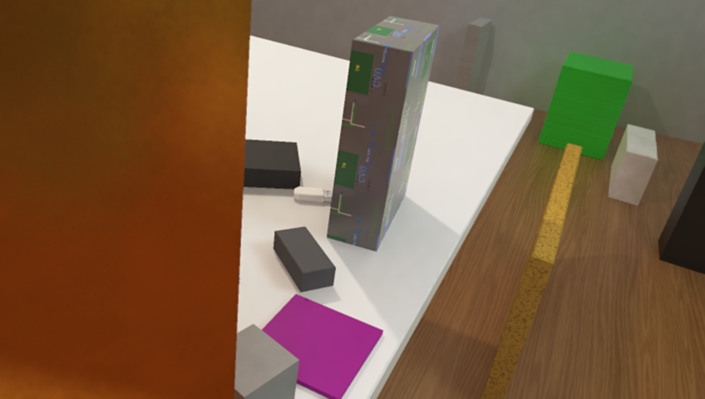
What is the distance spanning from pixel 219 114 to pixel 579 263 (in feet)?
6.70

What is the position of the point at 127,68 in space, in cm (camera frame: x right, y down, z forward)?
(-8.3, -4.8, 20.8)

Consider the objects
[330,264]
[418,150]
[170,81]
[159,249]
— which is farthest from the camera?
[418,150]

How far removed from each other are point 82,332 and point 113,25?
0.451ft

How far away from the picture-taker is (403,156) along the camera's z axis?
2.126ft

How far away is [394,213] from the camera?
70.2 cm

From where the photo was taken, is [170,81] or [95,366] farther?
[95,366]

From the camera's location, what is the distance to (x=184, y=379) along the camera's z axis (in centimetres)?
29.9

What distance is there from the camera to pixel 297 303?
534mm

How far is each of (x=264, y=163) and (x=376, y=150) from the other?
8.07 inches

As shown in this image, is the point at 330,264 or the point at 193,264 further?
the point at 330,264

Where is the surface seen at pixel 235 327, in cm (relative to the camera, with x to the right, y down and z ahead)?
(-6.2, 6.8, 29.9)

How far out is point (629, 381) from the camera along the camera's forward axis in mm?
1552

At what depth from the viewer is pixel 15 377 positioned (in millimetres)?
246

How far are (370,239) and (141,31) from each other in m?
0.45

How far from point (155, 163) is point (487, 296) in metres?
1.69

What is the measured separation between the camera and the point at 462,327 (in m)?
1.66

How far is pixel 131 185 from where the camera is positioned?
23.1 centimetres

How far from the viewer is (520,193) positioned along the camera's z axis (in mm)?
2507

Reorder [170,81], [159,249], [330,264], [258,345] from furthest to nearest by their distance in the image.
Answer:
1. [330,264]
2. [258,345]
3. [159,249]
4. [170,81]

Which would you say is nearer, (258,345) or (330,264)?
(258,345)

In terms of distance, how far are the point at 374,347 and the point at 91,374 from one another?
0.922 ft

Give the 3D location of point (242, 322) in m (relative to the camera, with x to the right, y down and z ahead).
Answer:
(-0.100, 0.111, 0.509)
